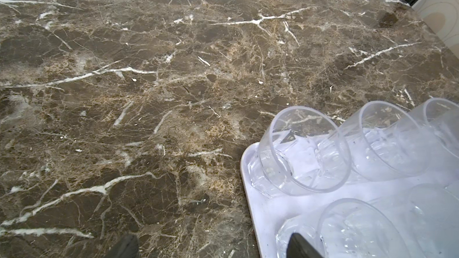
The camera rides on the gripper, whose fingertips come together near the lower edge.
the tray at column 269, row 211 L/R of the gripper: right
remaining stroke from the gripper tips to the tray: 113 mm
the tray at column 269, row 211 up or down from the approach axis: down
